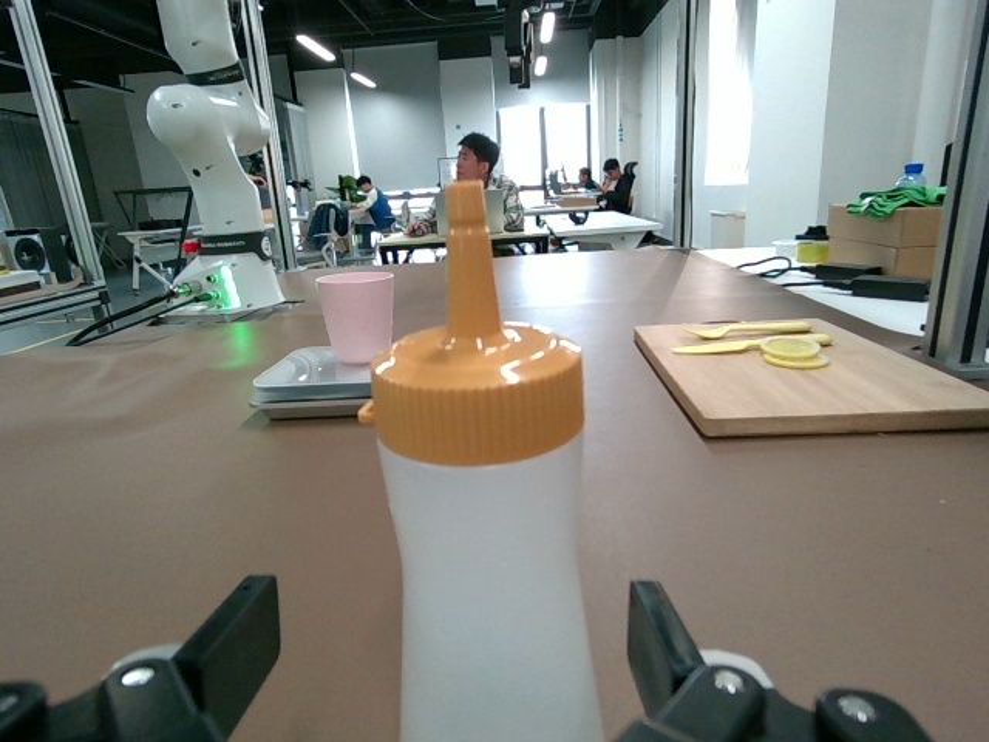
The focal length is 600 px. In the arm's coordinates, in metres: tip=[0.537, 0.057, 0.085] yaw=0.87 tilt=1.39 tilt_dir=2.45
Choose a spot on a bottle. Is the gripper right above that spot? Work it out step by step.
Bottle: at (475, 410)
Spot straight below the gripper: (459, 591)
Gap right in the picture ~ 0.010 m
Gap up in the picture ~ -0.019 m (measured parallel to the ground, though from here the point appears above the landing spot)
Picture right, in the arm's axes = (cos(yaw), sin(yaw)) = (cos(0.87), sin(0.87)) = (0.645, 0.764)
Picture up, in the arm's axes = (-sin(yaw), cos(yaw)) = (-0.764, 0.645)
Move = gap right * picture right + gap up * picture up = 0.010 * (0.645, 0.764) + (-0.019) * (-0.764, 0.645) = (0.021, -0.005) m
Goal = tip + move = (0.537, 0.057) + (0.021, -0.005) = (0.558, 0.052) m
Length of the move = sqrt(0.021**2 + (-0.005)**2) = 0.022 m
Lined up (within 0.02 m)? 0.022 >= 0.02, so no
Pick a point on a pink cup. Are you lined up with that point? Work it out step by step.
Pink cup: at (359, 300)
Spot straight below the gripper: (459, 591)
Gap right in the picture ~ -0.117 m
Gap up in the picture ~ 0.425 m
Picture right, in the arm's axes = (cos(yaw), sin(yaw)) = (cos(0.87), sin(0.87)) = (0.645, 0.764)
Picture up, in the arm's axes = (-sin(yaw), cos(yaw)) = (-0.764, 0.645)
Move = gap right * picture right + gap up * picture up = -0.117 * (0.645, 0.764) + 0.425 * (-0.764, 0.645) = (-0.400, 0.185) m
Goal = tip + move = (0.537, 0.057) + (-0.400, 0.185) = (0.137, 0.242) m
Length of the move = sqrt((-0.400)**2 + 0.185**2) = 0.441 m
Lined up (within 0.02 m)? 0.441 >= 0.02, so no
